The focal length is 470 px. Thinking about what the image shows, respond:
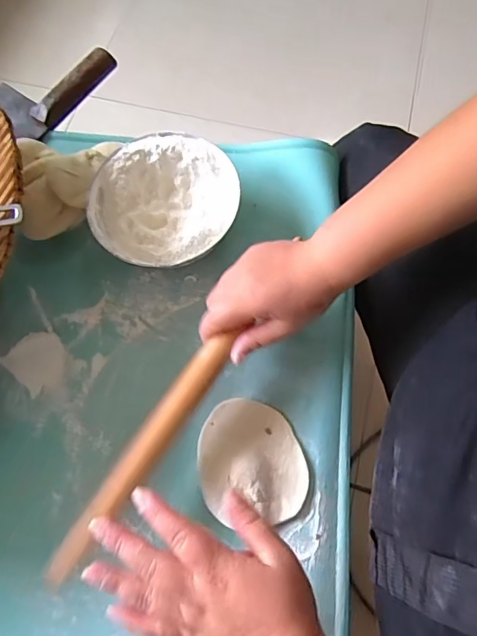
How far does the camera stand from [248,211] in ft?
1.637

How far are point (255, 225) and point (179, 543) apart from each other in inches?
11.94

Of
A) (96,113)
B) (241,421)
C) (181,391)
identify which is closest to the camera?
(181,391)

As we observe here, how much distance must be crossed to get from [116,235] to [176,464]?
22.3 cm

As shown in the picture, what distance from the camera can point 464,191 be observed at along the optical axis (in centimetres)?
32.0

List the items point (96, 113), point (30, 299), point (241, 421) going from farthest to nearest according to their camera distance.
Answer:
1. point (96, 113)
2. point (30, 299)
3. point (241, 421)

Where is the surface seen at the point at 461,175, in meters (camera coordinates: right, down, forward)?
(0.156, -0.101, 0.315)

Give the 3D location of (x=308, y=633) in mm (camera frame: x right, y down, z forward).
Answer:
(44, 191, 323)

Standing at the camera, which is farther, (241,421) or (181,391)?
(241,421)

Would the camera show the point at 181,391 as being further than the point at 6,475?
No

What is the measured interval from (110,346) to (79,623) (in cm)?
21.8

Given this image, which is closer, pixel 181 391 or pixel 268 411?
pixel 181 391

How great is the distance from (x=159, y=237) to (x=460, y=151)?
0.283m

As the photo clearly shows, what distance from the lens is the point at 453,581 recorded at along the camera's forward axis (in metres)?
0.263

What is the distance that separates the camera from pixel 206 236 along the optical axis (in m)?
0.456

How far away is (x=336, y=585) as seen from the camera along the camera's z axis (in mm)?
415

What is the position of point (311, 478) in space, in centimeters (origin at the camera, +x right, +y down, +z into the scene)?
(6.4, 13.3, 42.9)

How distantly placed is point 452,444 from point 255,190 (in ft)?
1.034

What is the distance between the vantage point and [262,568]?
329mm

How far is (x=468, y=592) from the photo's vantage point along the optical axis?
255mm

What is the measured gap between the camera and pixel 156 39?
4.463 ft

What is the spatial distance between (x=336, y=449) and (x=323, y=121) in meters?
1.214

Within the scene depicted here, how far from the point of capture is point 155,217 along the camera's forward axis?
47.8cm
